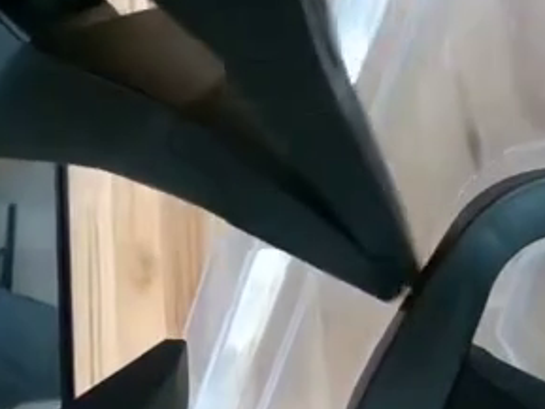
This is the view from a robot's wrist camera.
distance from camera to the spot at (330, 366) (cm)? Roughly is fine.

The depth of the spot at (330, 366) is 18 cm.

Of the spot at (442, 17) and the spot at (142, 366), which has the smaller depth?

Looking at the spot at (442, 17) and the spot at (142, 366), what sits nearer the lens is the spot at (142, 366).

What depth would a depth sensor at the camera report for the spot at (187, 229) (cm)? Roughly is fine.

In camera coordinates, the spot at (187, 229) has a depth of 25 cm.

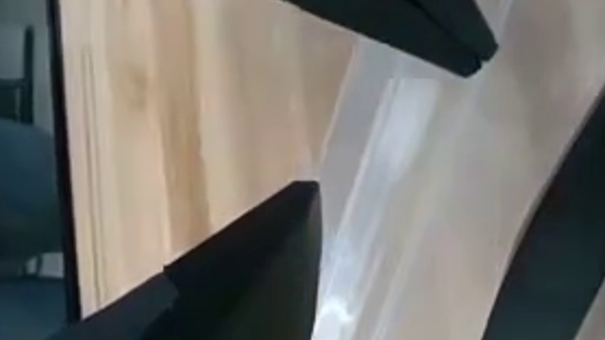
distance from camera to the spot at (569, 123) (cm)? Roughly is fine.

The depth of the spot at (569, 123) is 12 cm.

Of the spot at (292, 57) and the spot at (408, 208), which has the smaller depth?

Looking at the spot at (292, 57) and the spot at (408, 208), what sits nearer the lens is the spot at (408, 208).

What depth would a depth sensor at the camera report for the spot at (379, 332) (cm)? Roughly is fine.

In camera coordinates, the spot at (379, 332) has a depth of 18 cm.

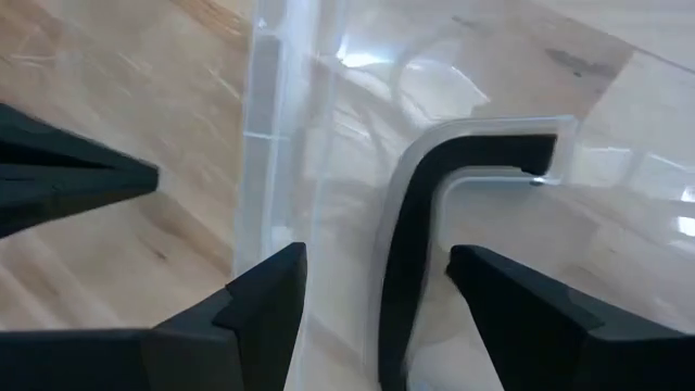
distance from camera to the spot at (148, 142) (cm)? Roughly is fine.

The depth of the spot at (148, 142) is 16 cm.

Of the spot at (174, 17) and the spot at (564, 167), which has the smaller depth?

Looking at the spot at (174, 17) and the spot at (564, 167), what sits nearer the lens is the spot at (564, 167).

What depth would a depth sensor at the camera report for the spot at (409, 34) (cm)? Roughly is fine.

In camera coordinates, the spot at (409, 34) has a depth of 11 cm.

